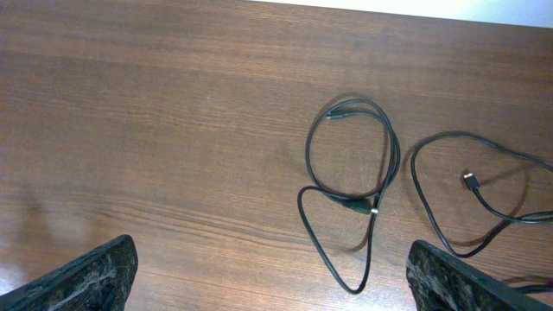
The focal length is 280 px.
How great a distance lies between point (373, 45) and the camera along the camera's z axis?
1.581ft

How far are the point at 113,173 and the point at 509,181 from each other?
635 mm

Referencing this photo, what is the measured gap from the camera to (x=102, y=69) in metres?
0.499

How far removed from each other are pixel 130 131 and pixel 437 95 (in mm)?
518

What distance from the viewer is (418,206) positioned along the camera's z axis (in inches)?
17.04

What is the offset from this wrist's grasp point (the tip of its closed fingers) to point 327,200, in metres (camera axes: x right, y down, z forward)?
(0.084, 0.038, 0.346)

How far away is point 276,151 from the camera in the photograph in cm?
45.8

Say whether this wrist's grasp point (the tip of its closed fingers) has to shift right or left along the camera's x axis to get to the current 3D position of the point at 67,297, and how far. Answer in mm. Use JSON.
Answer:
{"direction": "left", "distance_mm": 47}

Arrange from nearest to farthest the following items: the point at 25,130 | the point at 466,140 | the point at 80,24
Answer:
the point at 466,140 → the point at 25,130 → the point at 80,24

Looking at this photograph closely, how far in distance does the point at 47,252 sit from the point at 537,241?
760 millimetres

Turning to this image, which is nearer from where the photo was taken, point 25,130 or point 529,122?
point 529,122

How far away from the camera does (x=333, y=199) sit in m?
0.439

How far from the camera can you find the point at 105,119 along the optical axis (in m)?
0.482

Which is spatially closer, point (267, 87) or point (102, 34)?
point (267, 87)

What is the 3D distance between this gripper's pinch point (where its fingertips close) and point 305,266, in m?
0.360

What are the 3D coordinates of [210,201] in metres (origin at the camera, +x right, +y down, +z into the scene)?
(-0.102, 0.076, 0.449)

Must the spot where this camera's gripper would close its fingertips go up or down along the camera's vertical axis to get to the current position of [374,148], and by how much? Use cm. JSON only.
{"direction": "up", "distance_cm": 4.5}

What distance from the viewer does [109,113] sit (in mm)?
484

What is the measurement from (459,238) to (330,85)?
31.1cm

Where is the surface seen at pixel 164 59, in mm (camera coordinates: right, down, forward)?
(-195, -169, 497)

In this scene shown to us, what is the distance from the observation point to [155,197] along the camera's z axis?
455 millimetres

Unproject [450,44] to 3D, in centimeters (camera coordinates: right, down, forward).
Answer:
(30.2, -18.8, 47.6)

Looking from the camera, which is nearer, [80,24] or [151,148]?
[151,148]

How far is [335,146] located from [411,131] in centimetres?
12.6

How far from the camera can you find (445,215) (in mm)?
428

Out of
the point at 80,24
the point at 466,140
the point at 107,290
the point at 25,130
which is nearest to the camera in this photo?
the point at 107,290

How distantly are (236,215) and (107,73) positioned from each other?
1.123 ft
